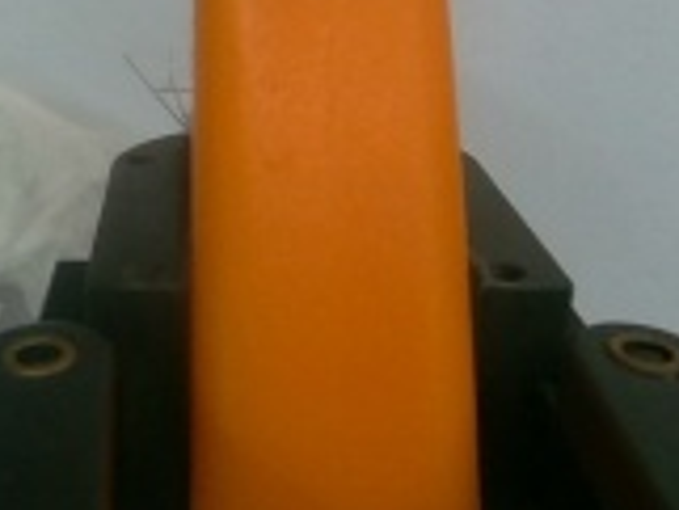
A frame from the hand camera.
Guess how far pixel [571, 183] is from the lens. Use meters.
0.211
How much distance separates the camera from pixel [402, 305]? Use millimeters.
75
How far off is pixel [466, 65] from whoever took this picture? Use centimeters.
22.0
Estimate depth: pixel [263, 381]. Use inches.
2.9
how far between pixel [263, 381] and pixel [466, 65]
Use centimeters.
16.1
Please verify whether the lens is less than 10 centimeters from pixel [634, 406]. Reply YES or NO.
YES
